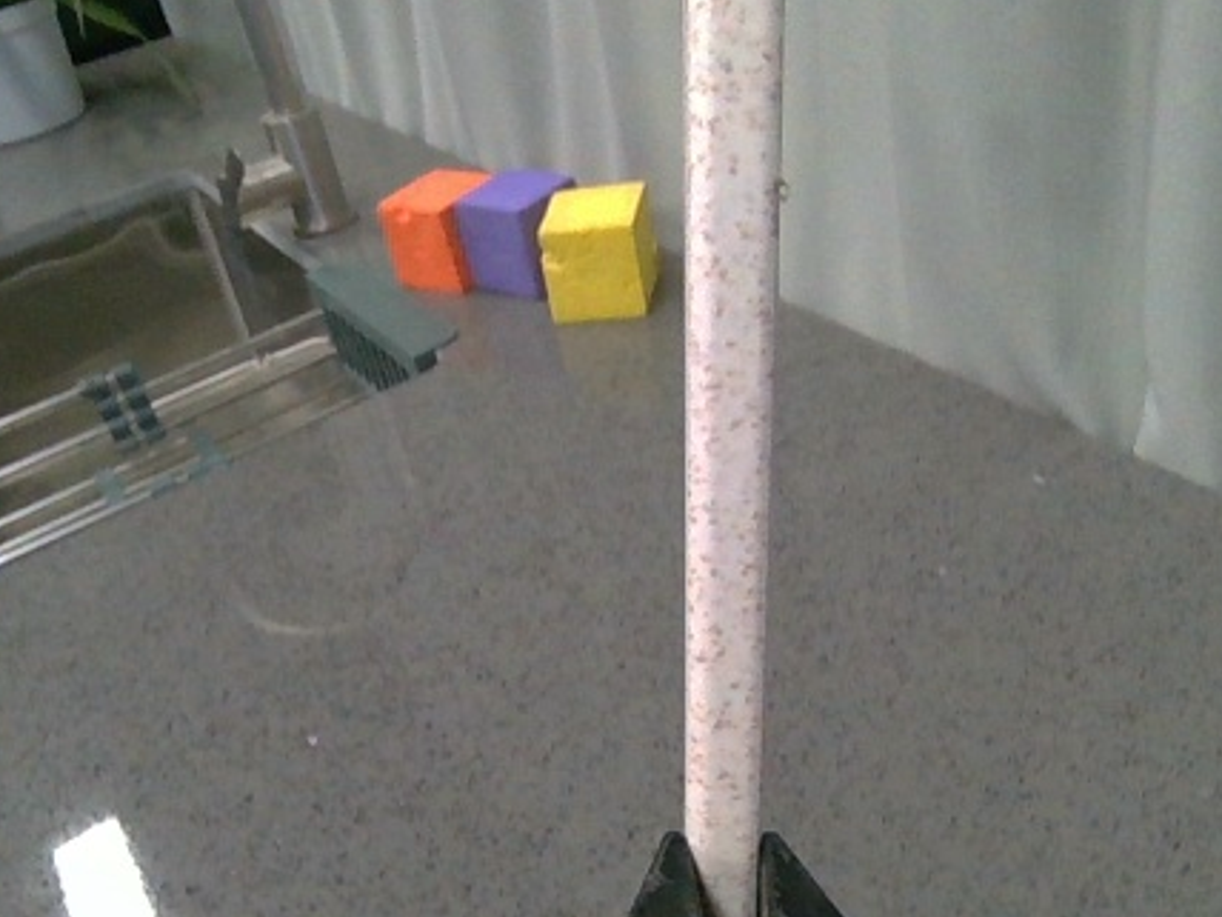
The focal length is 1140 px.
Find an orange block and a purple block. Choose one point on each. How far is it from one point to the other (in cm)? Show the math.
Orange block: at (421, 212), depth: about 76.8 cm
Purple block: at (498, 215), depth: about 73.9 cm
Offset in the image plane: about 5.6 cm
Depth offset = 76.8 - 73.9 = 2.9 cm
Distance = sqrt(offset in the image plane^2 + depth offset^2) = sqrt(5.6^2 + 2.9^2) = 6.3 cm
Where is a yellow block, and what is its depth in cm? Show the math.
Position in the image: (601, 255)
Opposite edges: (589, 186), (609, 319)
Apparent size = sqrt((609 - 589)^2 + (319 - 186)^2) = 134 px
Actual size: about 8.6 cm
Distance = focal length * actual size / apparent size = 1140 * 8.6 / 134 = 73.2 cm
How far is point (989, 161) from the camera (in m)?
0.52
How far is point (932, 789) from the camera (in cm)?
39.5
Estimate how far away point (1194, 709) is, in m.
0.40
